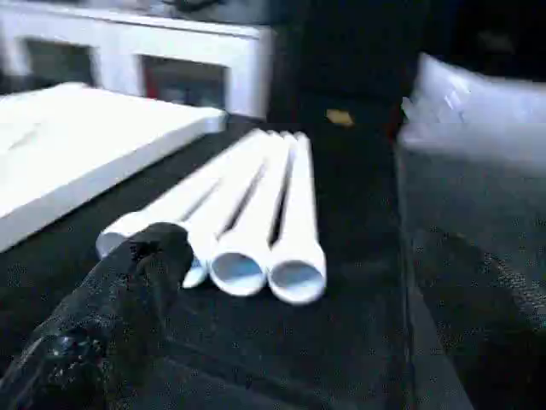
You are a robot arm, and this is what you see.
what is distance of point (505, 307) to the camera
around 59 mm
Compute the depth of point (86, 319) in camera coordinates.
around 62 mm
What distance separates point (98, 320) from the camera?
around 62 mm
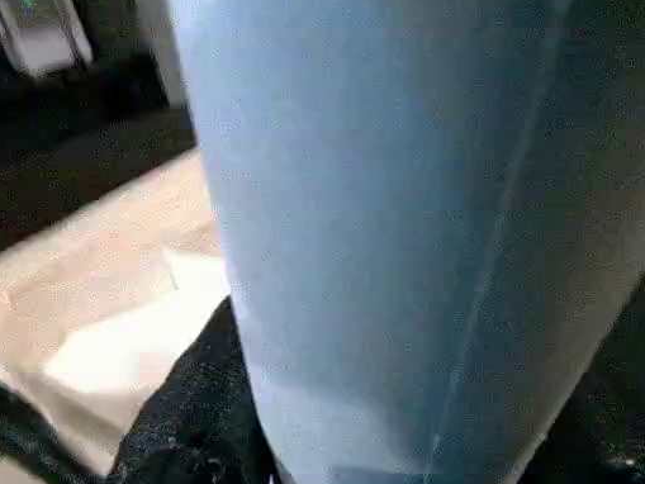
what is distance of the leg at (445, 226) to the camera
around 43 mm
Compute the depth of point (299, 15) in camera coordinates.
around 37 mm
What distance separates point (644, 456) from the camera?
around 65 mm
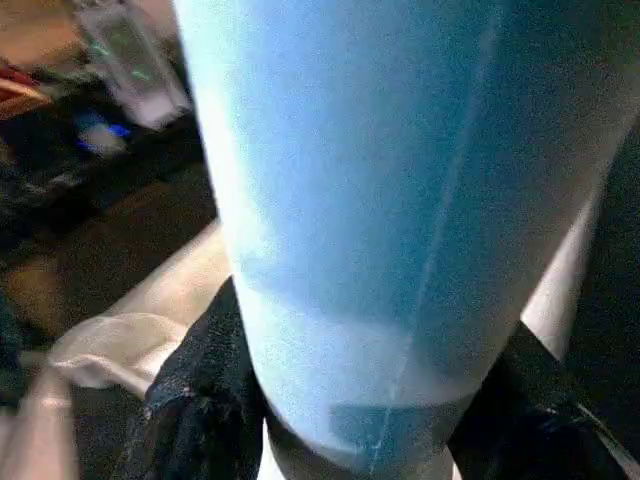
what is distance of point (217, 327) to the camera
around 76 mm
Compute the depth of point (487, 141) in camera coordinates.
around 35 mm
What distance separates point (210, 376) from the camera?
around 65 mm
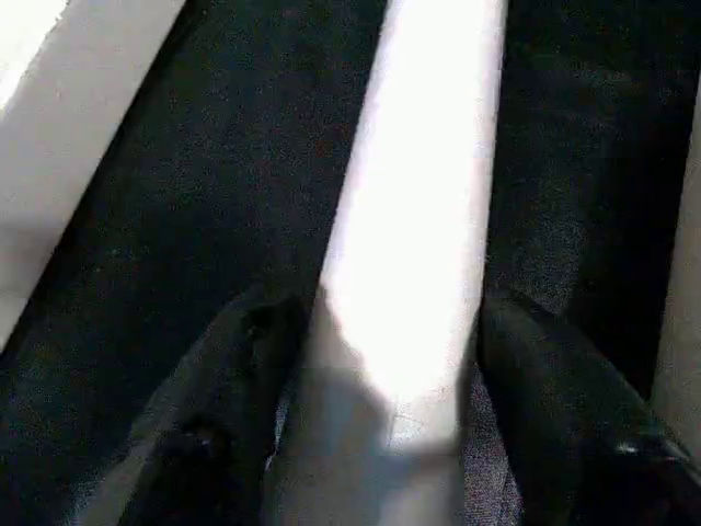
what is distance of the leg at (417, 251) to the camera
around 99 mm
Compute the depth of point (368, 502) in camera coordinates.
around 79 mm
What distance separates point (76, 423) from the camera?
around 149 mm
